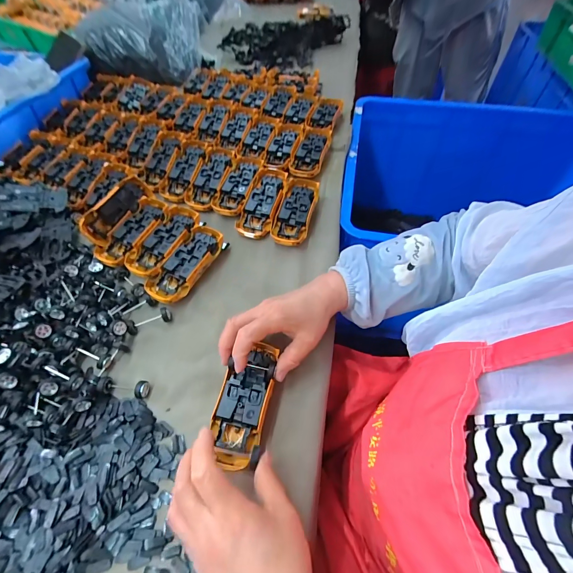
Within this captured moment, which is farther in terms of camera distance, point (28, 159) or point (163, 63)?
point (163, 63)

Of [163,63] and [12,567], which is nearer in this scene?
[12,567]

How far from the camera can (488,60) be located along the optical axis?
1.076 m

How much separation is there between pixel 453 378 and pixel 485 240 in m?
0.160

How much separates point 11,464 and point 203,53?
3.311 feet

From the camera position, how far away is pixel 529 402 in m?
0.202

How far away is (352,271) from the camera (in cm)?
37.3

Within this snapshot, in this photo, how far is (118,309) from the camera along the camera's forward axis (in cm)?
42.0

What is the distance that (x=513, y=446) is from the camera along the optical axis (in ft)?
0.603

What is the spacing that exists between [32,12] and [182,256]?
123.7 centimetres

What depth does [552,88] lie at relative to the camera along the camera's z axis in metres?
0.879

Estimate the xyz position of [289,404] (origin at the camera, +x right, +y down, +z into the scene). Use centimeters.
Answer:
(0.3, 13.5, 36.1)

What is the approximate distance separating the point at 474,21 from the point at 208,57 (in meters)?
0.830

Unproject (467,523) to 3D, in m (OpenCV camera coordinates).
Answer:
(0.108, 0.141, 0.187)

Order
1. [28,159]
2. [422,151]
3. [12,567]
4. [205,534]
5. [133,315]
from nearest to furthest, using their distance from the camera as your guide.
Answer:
[205,534] < [12,567] < [133,315] < [28,159] < [422,151]

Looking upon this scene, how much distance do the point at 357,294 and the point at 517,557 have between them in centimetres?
24.4

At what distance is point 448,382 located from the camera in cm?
25.5

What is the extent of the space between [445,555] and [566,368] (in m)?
0.142

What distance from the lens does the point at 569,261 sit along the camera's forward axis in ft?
0.762

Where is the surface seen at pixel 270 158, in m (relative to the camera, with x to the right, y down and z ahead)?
(-0.030, -0.236, 0.583)

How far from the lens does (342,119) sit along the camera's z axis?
2.308 feet

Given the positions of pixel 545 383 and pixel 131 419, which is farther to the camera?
pixel 131 419

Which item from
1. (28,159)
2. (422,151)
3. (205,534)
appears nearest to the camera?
(205,534)
